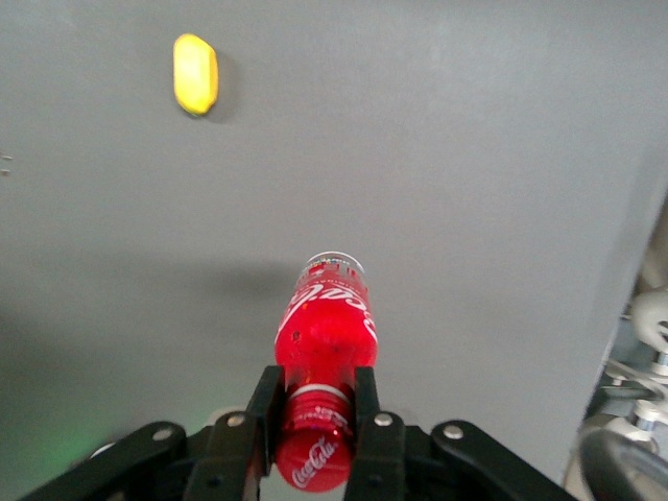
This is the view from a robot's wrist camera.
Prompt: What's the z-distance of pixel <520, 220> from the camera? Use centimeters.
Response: I'd estimate 53.5 centimeters.

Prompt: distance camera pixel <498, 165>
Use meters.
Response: I'd estimate 0.516 meters.

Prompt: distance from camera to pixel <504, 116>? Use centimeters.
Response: About 50.1 centimeters.

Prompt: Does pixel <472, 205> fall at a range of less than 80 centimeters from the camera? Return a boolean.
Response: true

